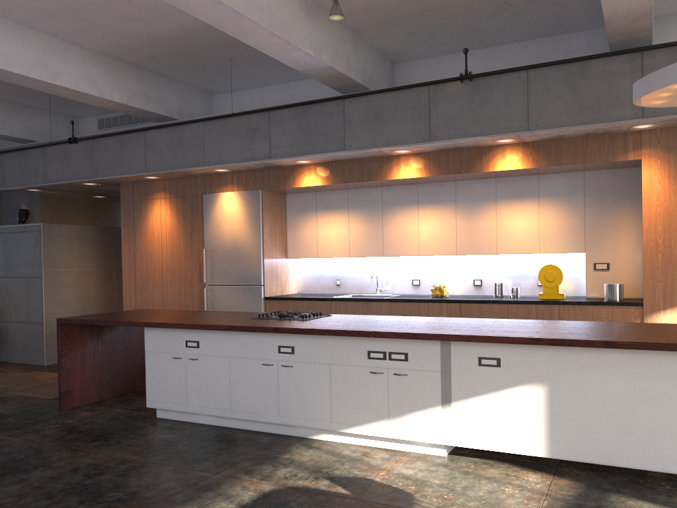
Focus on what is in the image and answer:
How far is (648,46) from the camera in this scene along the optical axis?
512cm

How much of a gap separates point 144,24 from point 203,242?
2980mm

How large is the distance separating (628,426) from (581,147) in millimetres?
3101

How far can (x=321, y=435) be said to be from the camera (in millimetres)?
4939

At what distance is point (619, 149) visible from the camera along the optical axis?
19.0 ft

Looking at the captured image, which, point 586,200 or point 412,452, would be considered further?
point 586,200

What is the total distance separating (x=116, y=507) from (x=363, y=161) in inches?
181

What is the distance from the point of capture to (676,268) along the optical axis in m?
5.57

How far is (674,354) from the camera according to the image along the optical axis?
3.73 metres

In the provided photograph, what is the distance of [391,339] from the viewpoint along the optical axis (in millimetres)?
4580

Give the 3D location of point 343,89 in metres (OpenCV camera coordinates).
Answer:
(-0.23, -2.04, 6.73)

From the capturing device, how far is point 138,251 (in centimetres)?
860

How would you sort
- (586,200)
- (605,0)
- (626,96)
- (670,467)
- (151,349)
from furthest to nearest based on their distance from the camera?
(586,200), (151,349), (626,96), (605,0), (670,467)

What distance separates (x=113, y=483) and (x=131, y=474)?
0.18 metres

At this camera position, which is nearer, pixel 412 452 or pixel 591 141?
pixel 412 452

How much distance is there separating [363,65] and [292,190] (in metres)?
1.92

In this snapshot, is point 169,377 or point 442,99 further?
point 442,99

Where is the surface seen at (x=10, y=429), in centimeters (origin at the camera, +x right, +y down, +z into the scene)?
(-326, 151, 542)

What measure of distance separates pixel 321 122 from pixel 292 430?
11.3 ft

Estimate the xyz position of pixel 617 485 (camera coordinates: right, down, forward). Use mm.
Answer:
(1676, 1437, 3854)

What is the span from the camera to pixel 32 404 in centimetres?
638

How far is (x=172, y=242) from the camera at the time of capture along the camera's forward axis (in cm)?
831

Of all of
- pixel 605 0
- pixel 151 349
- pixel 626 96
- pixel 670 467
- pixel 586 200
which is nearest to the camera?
pixel 670 467
